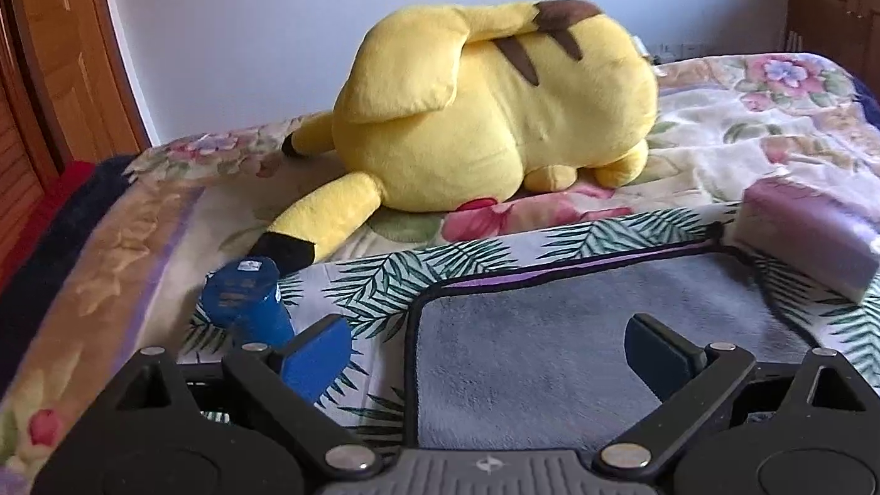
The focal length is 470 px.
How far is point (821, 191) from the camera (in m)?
0.355
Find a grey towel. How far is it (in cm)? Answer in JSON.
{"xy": [516, 362], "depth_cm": 31.0}
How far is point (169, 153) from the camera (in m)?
0.659
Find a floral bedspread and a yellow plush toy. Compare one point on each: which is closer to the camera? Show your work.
Floral bedspread: at (736, 120), depth ≈ 66.0 cm
Yellow plush toy: at (456, 106), depth ≈ 46.9 cm
Depths: 46.9 < 66.0
Closer to the camera: yellow plush toy
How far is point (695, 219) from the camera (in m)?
0.440
